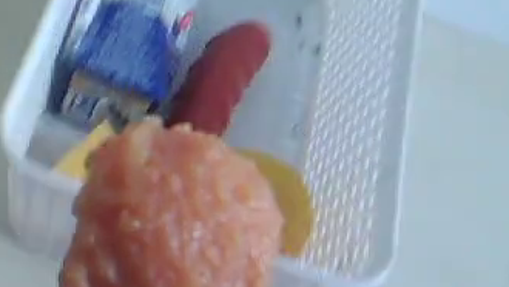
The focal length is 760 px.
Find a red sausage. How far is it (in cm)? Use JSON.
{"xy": [215, 84], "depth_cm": 35.4}
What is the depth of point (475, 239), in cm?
39.0
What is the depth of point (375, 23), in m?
0.357
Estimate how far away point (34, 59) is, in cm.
27.3
